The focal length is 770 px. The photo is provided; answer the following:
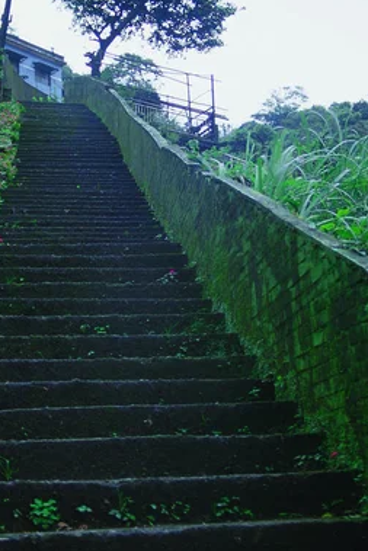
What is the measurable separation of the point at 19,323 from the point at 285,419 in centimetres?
211

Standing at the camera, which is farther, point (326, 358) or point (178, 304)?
point (178, 304)

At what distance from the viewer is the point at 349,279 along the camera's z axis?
3458mm

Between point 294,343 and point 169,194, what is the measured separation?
4.34 m

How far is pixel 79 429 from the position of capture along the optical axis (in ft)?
12.8

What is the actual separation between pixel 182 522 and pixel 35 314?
278cm

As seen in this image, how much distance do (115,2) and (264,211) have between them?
2234cm

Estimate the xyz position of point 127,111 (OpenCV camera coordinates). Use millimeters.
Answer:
(-961, -2785, 12928)

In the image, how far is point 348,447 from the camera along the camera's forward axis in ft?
11.4

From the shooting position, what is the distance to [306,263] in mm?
4017

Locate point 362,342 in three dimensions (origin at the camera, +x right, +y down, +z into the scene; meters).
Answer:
(0.76, 0.29, 3.32)

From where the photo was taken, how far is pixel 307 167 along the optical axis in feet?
19.7

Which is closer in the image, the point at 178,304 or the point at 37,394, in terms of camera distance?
the point at 37,394

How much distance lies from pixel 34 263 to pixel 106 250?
0.80 m

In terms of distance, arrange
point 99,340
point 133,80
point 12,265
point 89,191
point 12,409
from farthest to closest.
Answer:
point 133,80
point 89,191
point 12,265
point 99,340
point 12,409

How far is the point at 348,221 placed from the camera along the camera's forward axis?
4.82 metres

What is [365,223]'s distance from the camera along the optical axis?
430 centimetres

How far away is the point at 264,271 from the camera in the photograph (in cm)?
472

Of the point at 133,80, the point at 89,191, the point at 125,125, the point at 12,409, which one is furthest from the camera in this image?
the point at 133,80

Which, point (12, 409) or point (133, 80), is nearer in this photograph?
point (12, 409)

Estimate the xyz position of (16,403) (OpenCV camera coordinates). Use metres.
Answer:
(-0.90, 0.69, 4.11)

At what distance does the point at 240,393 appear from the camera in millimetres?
4413

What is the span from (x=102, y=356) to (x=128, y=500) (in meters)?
1.78
